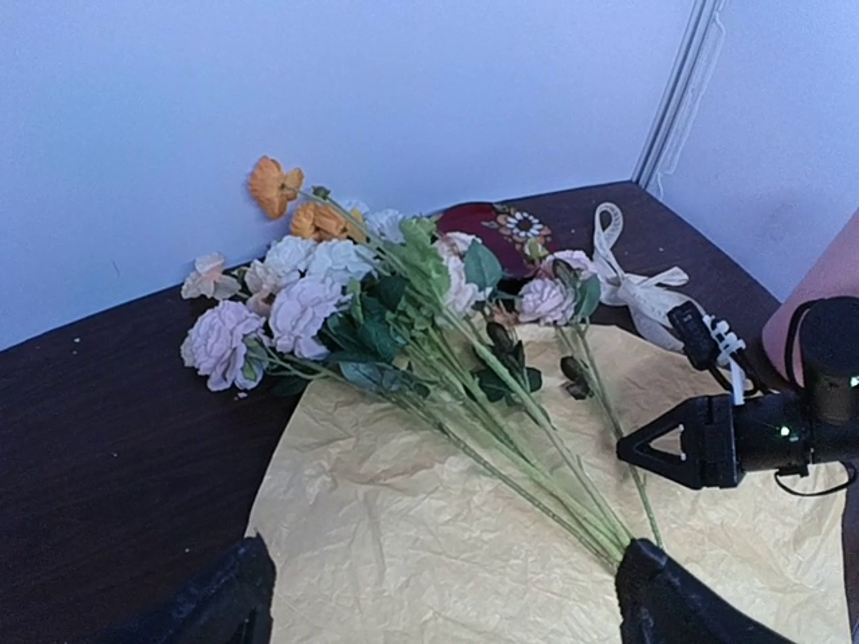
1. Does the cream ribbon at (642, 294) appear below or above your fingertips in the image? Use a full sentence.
In the image, the cream ribbon at (642, 294) is above the fingertips.
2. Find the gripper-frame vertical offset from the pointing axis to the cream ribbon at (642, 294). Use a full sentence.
In the tool frame, the vertical correction needed to align with the cream ribbon at (642, 294) is 2.6 inches down.
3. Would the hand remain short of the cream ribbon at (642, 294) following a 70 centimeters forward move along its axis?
no
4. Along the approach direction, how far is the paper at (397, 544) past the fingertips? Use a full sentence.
Depth-wise, along the approach, the paper at (397, 544) lies in front of the fingers by 5.7 inches.
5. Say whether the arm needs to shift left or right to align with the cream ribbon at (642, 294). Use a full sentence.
Relative to the end effector, the cream ribbon at (642, 294) falls on the right.
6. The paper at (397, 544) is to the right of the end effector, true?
no
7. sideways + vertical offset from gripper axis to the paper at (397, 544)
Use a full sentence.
The alignment correction needed for the paper at (397, 544) in gripper coordinates is 1.3 inches left and 6.7 inches down.
